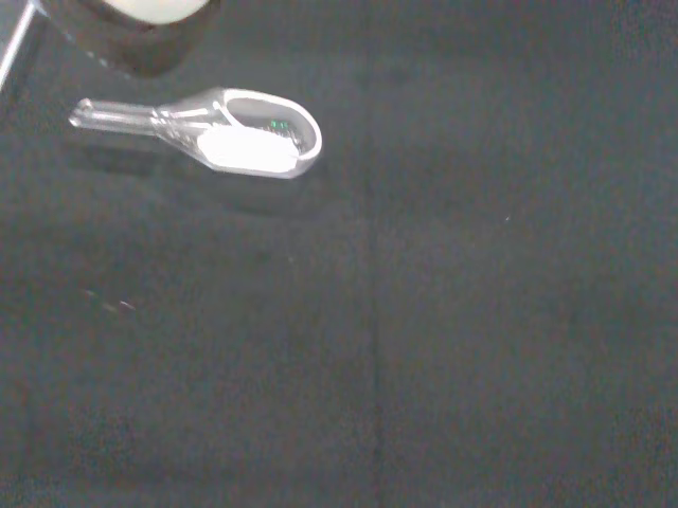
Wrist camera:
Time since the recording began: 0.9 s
Does pixel (505, 72) appear deeper in the image than pixel (610, 387)? -> yes
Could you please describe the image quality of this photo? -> The photo is somewhat soft and grainy, with overexposed bright areas.
What depth would a depth sensor at the camera report for pixel (578, 403) (millimetres)? -> 264 millimetres
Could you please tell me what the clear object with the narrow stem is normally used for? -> Weighing and transferring powders
Please report the distance between the lens and the weighing funnel located at (228, 143). [millimetres] -> 285 millimetres
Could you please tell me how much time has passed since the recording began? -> 0.9 s
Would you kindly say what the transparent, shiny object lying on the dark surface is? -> It looks like a clear weighing funnel with a narrow stem.
Please report the distance between the lens and pixel (193, 75). [millimetres] -> 318 millimetres
